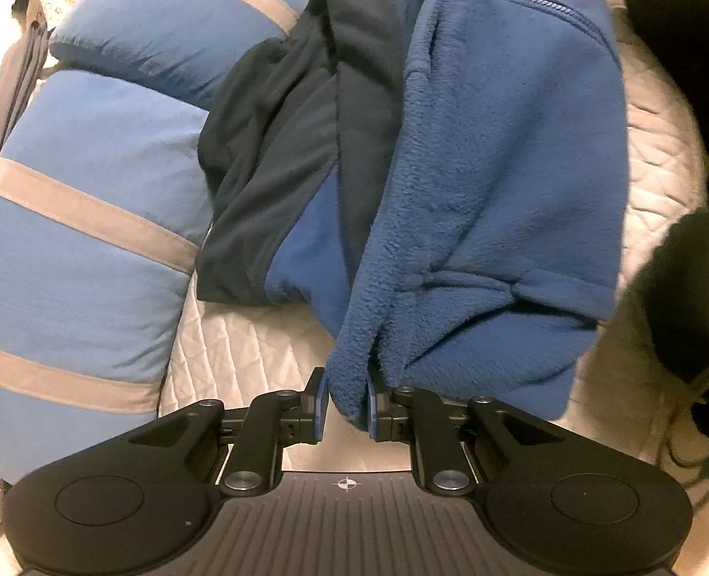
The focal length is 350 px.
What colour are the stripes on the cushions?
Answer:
The stripes on the cushions are beige.
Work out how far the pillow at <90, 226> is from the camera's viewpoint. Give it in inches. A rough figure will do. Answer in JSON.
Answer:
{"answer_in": 12}
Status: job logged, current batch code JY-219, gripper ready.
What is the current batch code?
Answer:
The current batch code is JY-219.
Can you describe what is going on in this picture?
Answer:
A black two-fingered gripper is holding the edge of a soft fleece garment. The garment is spread over a quilted cover, with a darker piece of fabric next to it. Striped cushions lie along the left side.
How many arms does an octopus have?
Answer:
An octopus has eight arms.
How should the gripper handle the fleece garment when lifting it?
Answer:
Keep a firm pinch on a thick fold and lift it slowly so that the soft fabric doesn't slip or snag.
